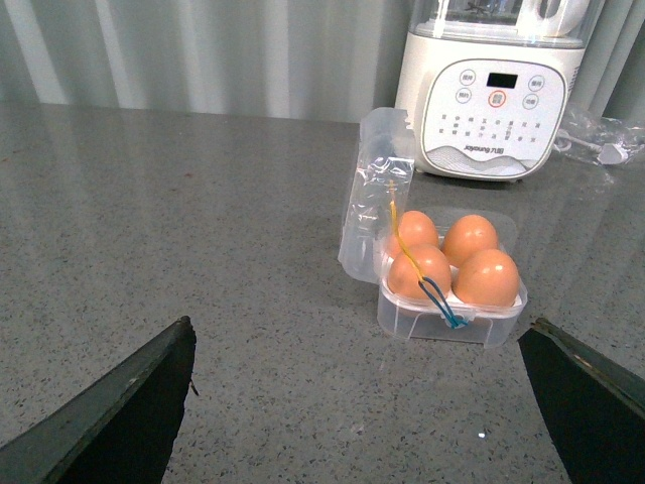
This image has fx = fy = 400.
Would turning the camera right swing it toward or away from the egg at (487, 281)? Return JSON.
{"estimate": "toward"}

Flicking between left and right images of a stereo camera here, which would appear to jump less: the egg at (487, 281) or the white Joyoung appliance at (491, 66)? Return JSON.
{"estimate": "the white Joyoung appliance"}

With one ping from a sonar on the camera, would it pick up the echo off the white Joyoung appliance at (491, 66) before the one off the egg at (487, 281)? Return JSON.
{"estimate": "no"}

If I draw an arrow from the egg at (487, 281) to the gripper, does it point right or left? Return JSON.
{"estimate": "left"}

